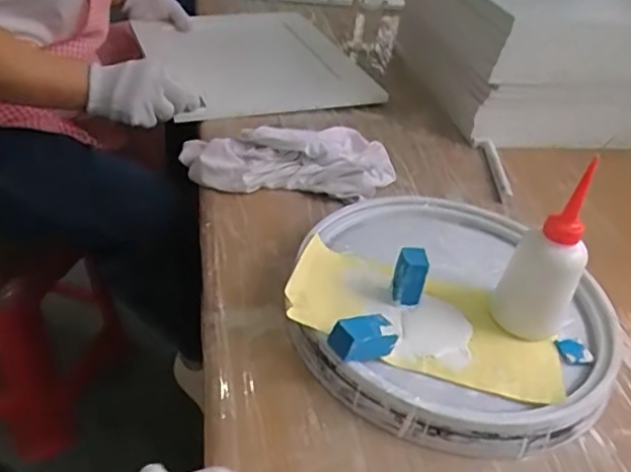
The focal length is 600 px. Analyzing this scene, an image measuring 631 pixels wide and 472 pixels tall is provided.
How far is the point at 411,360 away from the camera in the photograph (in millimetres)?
502

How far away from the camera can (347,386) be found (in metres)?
0.475

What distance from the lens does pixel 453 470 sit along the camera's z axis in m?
0.448

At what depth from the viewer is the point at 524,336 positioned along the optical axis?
0.538 meters

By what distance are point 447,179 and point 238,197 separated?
0.891 feet

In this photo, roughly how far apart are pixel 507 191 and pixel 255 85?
2.279 feet

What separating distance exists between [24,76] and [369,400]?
1.853ft

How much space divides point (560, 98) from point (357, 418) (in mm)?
592

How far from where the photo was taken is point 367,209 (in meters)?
0.654

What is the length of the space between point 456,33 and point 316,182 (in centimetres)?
41.9

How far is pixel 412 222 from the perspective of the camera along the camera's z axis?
65.2 cm

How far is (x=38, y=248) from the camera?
93.8 centimetres

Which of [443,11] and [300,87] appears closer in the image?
[443,11]

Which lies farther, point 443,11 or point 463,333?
point 443,11

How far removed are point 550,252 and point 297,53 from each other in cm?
89.0

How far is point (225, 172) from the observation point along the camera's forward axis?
0.696 metres

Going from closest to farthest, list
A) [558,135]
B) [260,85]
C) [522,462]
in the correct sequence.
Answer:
[522,462]
[558,135]
[260,85]

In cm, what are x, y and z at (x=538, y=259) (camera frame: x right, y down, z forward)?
(18.4, 2.0, 50.2)

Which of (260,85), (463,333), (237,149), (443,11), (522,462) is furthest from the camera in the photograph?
(260,85)

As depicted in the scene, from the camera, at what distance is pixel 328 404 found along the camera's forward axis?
475 millimetres

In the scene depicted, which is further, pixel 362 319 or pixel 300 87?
pixel 300 87

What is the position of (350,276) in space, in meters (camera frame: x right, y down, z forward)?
(0.033, 0.038, 0.563)

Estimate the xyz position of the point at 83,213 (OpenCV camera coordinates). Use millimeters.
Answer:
(-355, -35, 901)
